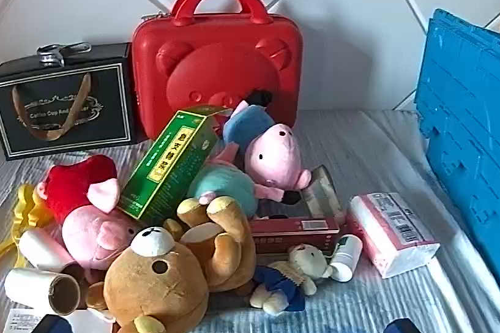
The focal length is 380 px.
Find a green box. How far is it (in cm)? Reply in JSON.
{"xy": [171, 165], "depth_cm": 46.4}
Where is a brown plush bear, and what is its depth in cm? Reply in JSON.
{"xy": [164, 281], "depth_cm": 35.9}
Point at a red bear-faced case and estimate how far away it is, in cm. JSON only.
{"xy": [220, 67], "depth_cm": 57.4}
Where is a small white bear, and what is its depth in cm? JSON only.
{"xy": [296, 275], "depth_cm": 43.7}
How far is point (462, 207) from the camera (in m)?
0.53
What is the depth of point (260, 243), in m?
0.47
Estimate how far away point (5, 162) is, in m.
0.66
